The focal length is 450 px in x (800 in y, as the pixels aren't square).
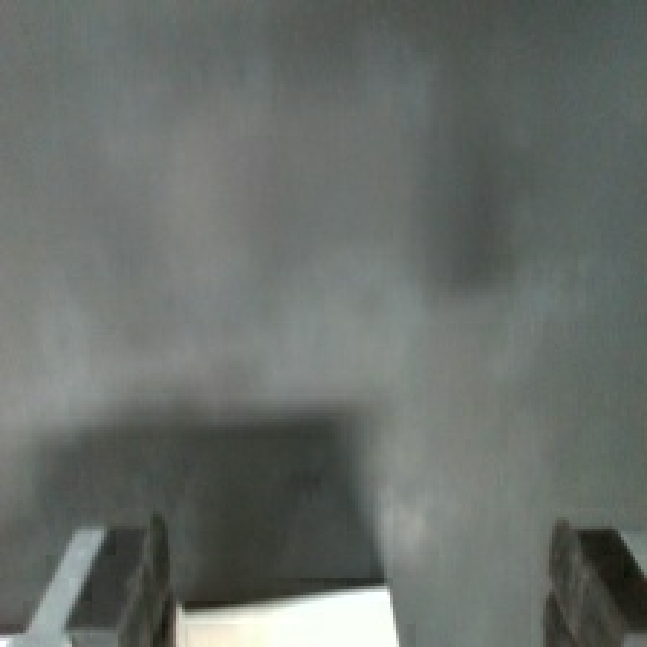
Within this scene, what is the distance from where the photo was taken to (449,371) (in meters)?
0.111

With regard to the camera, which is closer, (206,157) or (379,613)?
(206,157)

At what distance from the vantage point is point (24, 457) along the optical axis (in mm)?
105

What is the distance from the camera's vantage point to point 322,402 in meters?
0.109

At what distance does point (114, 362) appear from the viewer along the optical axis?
0.102 meters

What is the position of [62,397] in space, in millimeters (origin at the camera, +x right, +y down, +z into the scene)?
(-60, 10, 103)

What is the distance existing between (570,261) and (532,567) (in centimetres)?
5.1

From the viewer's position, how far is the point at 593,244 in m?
0.106

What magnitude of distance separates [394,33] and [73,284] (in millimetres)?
73

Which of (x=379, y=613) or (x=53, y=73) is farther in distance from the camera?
(x=379, y=613)

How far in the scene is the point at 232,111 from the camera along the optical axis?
0.092 metres

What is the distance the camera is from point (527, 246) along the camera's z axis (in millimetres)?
105

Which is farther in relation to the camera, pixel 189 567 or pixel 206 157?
pixel 189 567

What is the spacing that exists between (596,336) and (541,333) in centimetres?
1.4

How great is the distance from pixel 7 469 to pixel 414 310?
97 millimetres

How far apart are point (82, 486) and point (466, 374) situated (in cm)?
9.3

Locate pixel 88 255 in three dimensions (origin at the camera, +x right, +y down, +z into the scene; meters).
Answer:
(-0.050, -0.007, 0.096)

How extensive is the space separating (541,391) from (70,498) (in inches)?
4.55

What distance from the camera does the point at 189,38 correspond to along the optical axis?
0.088 m

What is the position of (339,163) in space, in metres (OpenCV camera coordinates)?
(0.002, -0.018, 0.096)

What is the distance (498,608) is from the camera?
13.0 centimetres
